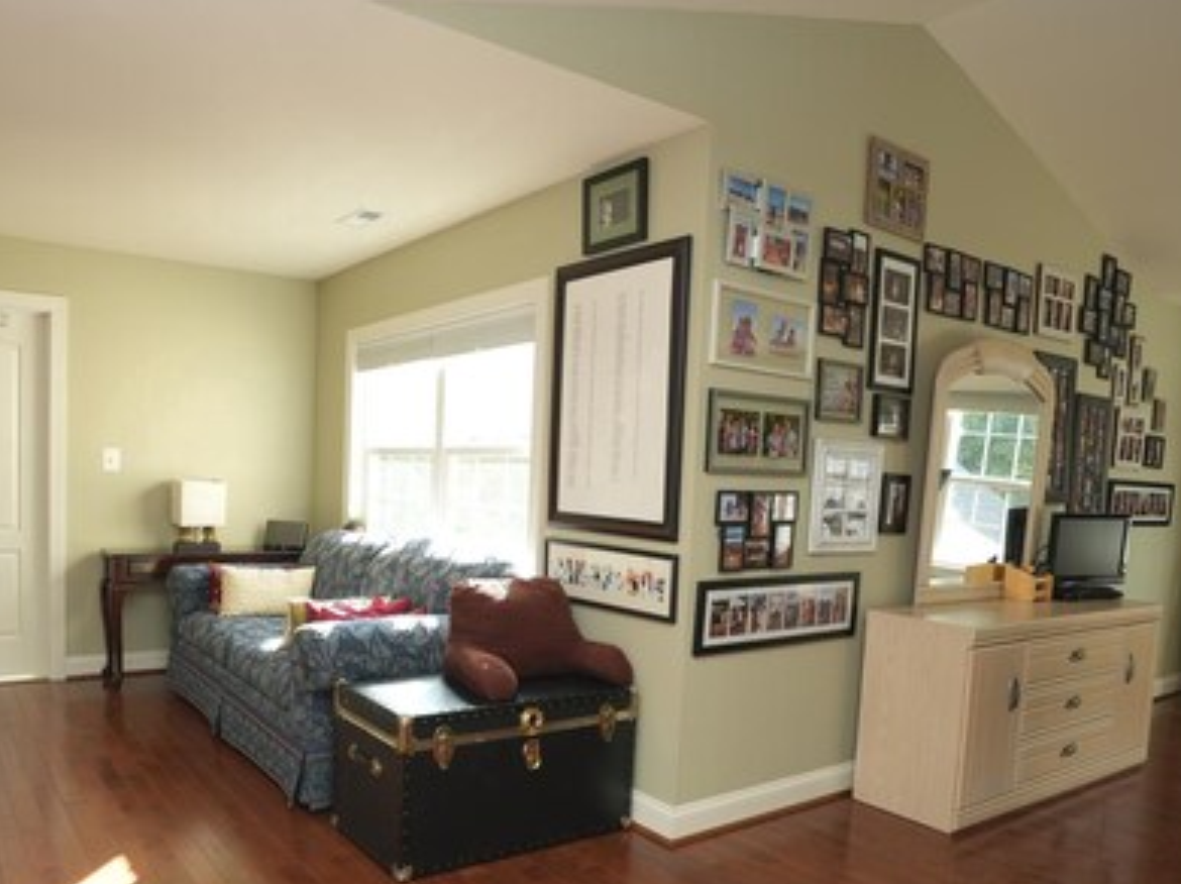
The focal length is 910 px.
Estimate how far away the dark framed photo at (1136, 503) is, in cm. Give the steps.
Edge pixels: (1105, 500), (1175, 504)
Real size ≈ 41.2 cm
Size in the image = sqrt((1175 - 1105)^2 + (504 - 500)^2) = 70 px
Distance from the camera = focal length * real size / size in the image = 910 * 41.2 / 70 = 535.6 cm
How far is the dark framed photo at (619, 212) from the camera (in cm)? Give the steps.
Edge pixels: (615, 164), (615, 250)
Real size ≈ 31.1 cm
Size in the image = 250 - 164 = 86 px
Distance from the camera = focal length * real size / size in the image = 910 * 31.1 / 86 = 329.1 cm
